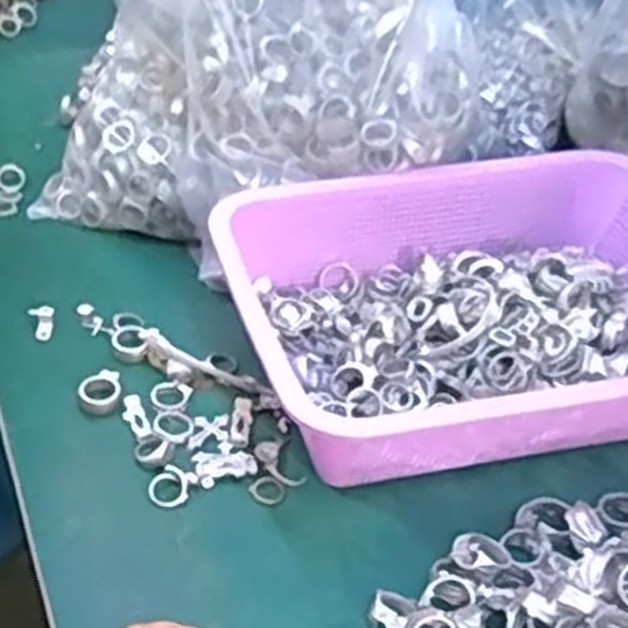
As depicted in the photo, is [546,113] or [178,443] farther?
[546,113]

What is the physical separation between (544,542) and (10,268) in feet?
1.356

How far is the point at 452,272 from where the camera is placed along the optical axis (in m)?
0.646

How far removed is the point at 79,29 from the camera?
0.975 meters

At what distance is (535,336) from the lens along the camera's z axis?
0.585 meters

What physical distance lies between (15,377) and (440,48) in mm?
362

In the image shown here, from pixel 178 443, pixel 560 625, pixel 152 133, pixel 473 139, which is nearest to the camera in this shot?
pixel 560 625

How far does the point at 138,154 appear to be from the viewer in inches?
26.54

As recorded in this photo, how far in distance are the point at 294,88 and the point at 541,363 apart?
0.840ft

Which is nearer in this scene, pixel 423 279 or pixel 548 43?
pixel 423 279

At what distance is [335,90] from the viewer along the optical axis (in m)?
0.676

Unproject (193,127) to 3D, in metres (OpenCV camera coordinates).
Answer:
(-0.085, -0.127, 0.664)

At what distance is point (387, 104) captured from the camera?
2.110 ft

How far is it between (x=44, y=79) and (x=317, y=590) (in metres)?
0.596

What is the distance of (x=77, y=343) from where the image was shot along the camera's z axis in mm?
603

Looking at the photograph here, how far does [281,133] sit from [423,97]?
9.3 centimetres

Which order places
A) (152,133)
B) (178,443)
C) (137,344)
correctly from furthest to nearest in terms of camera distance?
(152,133)
(137,344)
(178,443)

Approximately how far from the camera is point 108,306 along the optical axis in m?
0.636

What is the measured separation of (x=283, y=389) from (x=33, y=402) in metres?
0.172

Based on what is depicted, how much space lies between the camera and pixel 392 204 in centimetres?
65.4

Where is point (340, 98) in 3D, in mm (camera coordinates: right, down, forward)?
(15, -144, 676)

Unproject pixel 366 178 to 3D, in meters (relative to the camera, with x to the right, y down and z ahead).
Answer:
(0.032, -0.086, 0.643)

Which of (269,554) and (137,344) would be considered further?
(137,344)
